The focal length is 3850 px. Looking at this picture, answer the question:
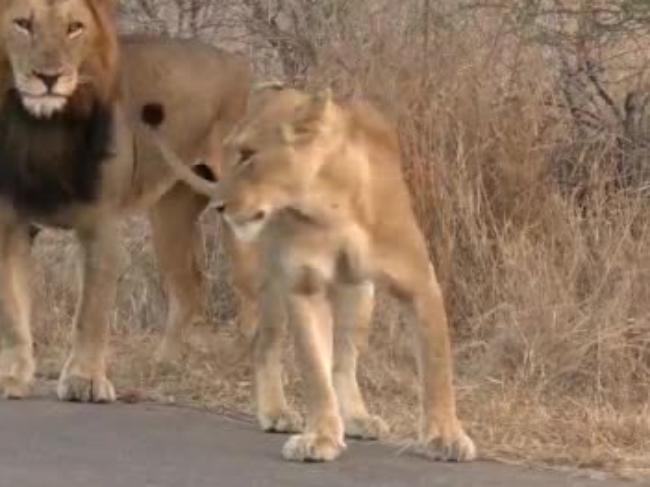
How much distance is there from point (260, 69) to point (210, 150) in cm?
424

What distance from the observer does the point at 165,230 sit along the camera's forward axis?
17128 mm

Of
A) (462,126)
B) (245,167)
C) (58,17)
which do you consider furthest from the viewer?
(462,126)

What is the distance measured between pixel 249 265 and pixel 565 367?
1496 mm

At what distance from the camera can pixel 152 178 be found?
16.2m

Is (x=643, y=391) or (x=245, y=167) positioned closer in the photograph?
(x=245, y=167)

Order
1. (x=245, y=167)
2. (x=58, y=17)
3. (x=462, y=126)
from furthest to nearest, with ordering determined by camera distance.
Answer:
(x=462, y=126), (x=58, y=17), (x=245, y=167)

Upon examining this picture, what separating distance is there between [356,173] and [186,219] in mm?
4678

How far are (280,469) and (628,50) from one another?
8.26 metres

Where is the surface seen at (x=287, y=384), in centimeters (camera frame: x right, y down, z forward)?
(-15, 56, 1539)

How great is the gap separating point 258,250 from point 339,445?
6.94 feet

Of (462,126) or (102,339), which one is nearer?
(102,339)

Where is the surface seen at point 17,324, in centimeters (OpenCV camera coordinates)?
(-120, 32, 1507)

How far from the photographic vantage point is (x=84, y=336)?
14.9 metres

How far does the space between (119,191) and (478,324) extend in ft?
6.83

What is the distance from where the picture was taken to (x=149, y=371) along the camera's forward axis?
16.1 metres

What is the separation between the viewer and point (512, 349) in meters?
15.8

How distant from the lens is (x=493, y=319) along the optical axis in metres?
16.6

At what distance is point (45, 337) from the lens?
1774cm

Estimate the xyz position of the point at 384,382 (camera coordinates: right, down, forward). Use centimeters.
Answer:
(24, 56, 1543)

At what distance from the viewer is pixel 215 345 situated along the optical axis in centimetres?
1713

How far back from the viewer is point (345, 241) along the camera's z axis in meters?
12.4

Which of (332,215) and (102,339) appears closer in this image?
(332,215)
